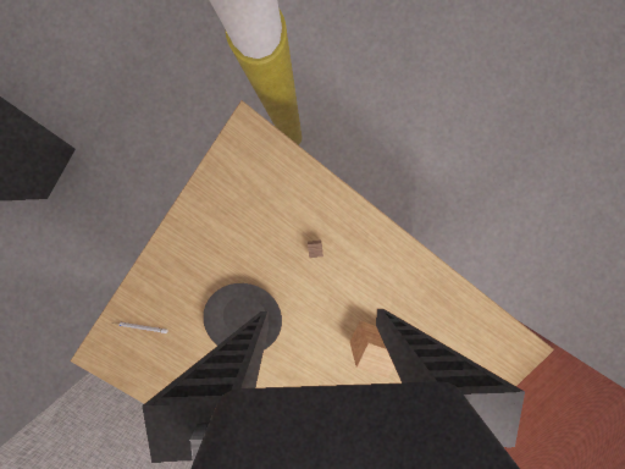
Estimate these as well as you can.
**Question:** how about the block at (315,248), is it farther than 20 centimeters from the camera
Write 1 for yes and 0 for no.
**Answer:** 1

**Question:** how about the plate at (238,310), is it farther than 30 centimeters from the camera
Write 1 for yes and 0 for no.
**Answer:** 1

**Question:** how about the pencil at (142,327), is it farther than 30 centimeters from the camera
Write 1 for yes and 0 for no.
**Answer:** 1

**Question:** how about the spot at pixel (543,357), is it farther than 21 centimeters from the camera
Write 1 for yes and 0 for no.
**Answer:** 1

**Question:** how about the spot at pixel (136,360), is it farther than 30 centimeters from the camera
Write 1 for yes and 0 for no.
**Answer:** 1

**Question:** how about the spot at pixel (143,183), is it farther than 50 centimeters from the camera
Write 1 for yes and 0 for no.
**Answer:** 1

